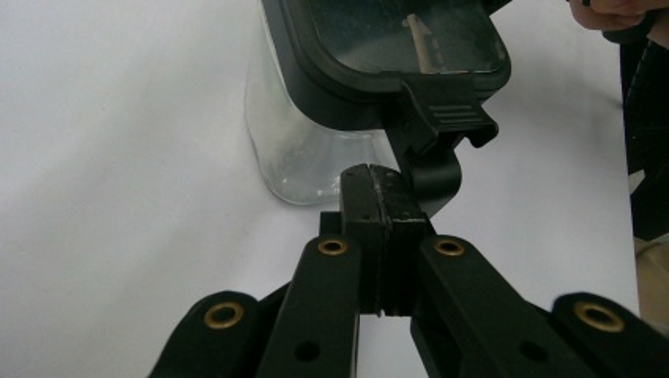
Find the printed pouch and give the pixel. Not visible.
